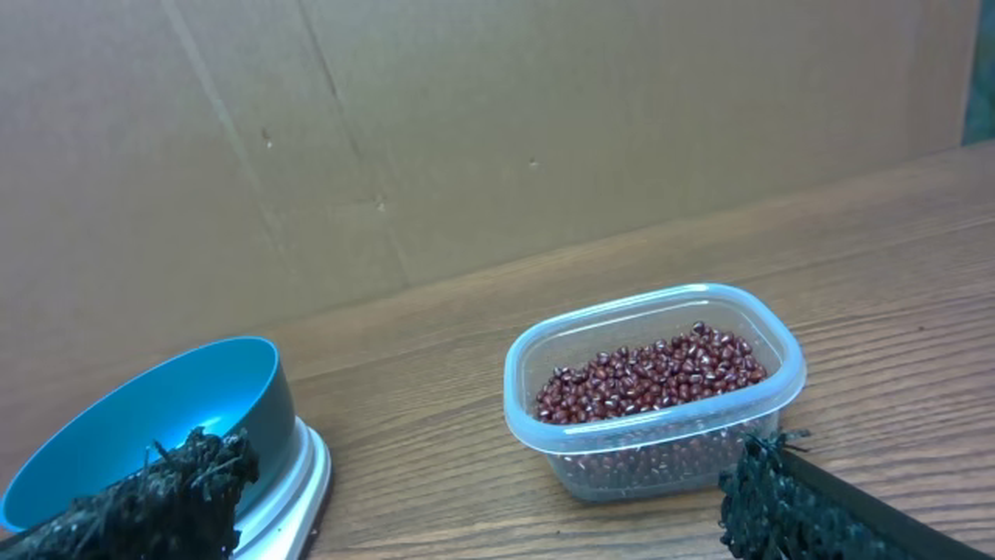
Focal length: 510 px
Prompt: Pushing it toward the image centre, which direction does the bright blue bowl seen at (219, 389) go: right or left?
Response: right

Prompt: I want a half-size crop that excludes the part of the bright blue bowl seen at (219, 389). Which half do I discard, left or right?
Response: left

